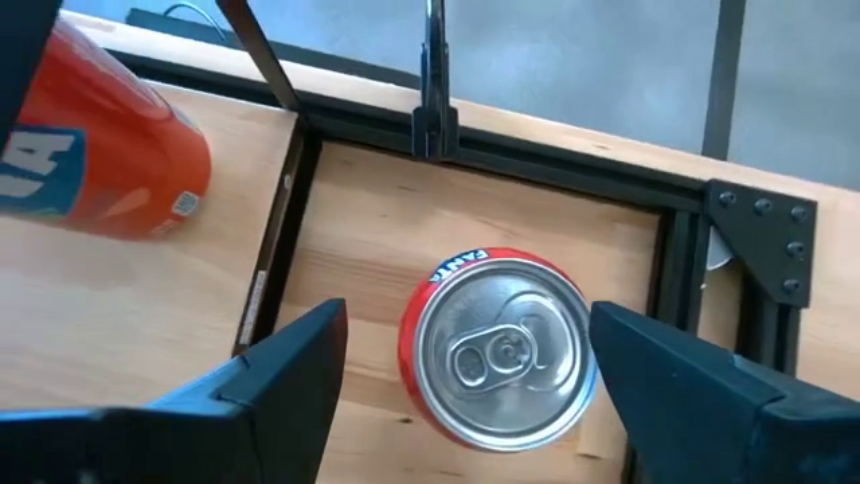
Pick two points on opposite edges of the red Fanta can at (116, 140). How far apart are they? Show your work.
Physical size: about 5.9 cm
Endpoints: (81, 229), (140, 80)
Size in pixels = sqrt((140 - 81)^2 + (229 - 80)^2) = 160 px
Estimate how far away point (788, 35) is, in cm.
119.9
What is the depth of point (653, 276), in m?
0.255
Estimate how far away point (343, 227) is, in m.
0.256
